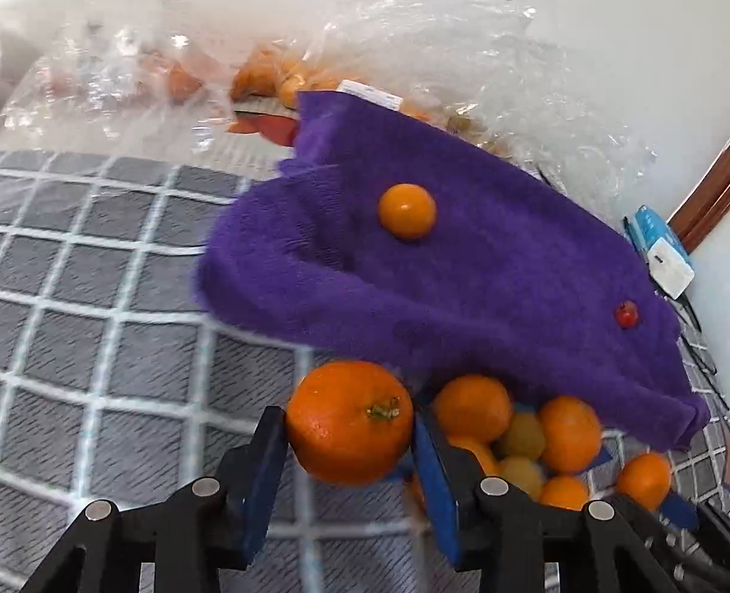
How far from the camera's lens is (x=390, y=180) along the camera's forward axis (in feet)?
0.842

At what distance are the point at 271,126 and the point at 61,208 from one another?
6.93 inches

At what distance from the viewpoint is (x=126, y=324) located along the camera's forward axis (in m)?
0.130

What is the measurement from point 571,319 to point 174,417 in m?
0.257

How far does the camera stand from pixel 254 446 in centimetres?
8.8

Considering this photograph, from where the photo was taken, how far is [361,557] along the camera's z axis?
10.9 cm

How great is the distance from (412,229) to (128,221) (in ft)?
0.507

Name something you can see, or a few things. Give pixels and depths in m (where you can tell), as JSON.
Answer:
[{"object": "grey checked cloth", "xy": [23, 297]}, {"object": "large orange", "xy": [350, 420], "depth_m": 0.098}]

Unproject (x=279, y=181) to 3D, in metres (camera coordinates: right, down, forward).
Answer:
(-0.035, -0.049, 0.148)

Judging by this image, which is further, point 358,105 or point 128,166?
point 358,105

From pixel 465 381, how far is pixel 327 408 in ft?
0.234

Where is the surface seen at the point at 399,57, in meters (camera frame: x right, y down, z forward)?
(0.036, -0.237, 0.310)

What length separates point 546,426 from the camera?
0.156m

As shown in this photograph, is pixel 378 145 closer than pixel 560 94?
Yes

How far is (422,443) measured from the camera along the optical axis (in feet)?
0.324

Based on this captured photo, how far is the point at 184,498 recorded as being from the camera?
6.4cm

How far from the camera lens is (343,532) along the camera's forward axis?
0.114 metres

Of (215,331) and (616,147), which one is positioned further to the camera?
(616,147)
